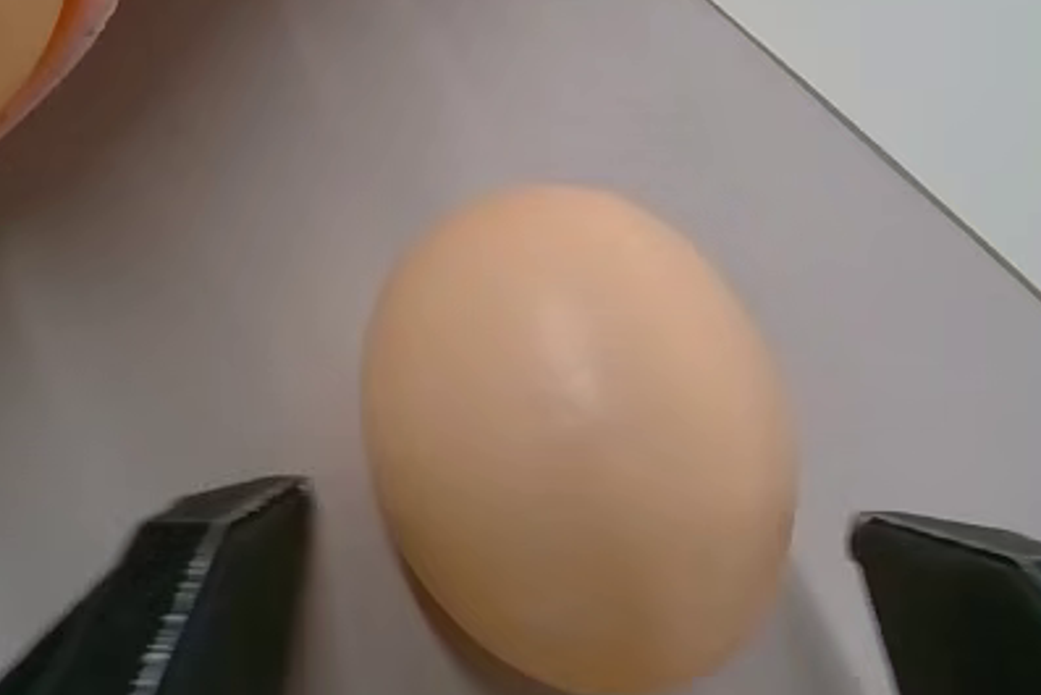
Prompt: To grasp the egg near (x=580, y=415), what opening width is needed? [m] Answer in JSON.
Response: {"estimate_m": 0.041}

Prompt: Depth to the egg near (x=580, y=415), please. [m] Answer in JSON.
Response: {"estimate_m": 0.090}

